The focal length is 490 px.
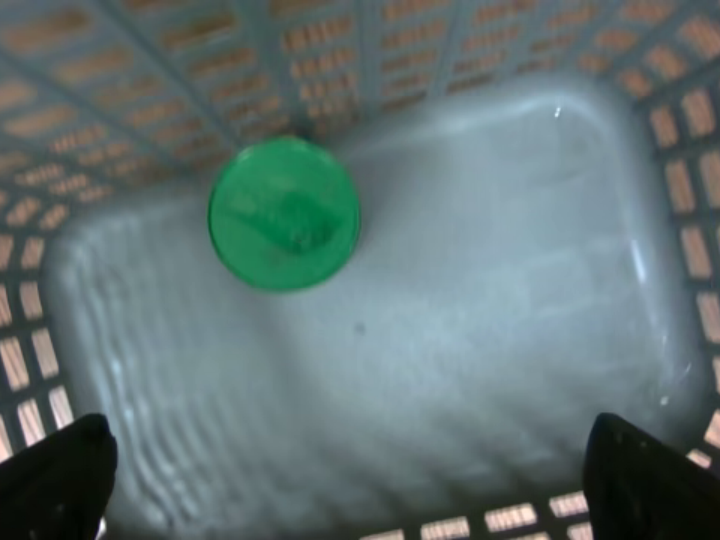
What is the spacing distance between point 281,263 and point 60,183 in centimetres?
13.2

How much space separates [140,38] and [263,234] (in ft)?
0.284

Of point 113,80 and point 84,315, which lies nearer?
point 113,80

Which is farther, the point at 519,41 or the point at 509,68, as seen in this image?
the point at 509,68

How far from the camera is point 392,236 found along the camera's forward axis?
29.1 centimetres

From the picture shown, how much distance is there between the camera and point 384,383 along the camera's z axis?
29.5 centimetres

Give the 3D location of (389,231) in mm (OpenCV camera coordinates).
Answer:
(17, -23, 291)

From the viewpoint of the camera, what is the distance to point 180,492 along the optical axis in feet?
0.981

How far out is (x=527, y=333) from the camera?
0.294 meters

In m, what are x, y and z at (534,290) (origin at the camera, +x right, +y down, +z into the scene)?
(0.102, 0.012, 0.293)

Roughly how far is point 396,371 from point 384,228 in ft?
0.281

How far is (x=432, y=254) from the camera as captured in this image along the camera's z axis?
11.48 inches

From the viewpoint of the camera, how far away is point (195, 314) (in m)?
0.294

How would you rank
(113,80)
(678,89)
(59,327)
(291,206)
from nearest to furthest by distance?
(113,80)
(291,206)
(678,89)
(59,327)

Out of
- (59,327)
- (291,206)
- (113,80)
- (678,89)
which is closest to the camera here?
(113,80)

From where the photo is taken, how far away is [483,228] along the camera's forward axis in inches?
11.44

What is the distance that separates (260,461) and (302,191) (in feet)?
0.596

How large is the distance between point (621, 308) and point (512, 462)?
111mm

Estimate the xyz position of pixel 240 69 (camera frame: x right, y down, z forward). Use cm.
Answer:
(-4.6, -7.7, 18.4)

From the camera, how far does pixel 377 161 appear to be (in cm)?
28.8

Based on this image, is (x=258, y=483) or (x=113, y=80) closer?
(x=113, y=80)

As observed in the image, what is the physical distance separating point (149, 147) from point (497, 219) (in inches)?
7.64

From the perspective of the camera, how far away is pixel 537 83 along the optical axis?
27.3 centimetres
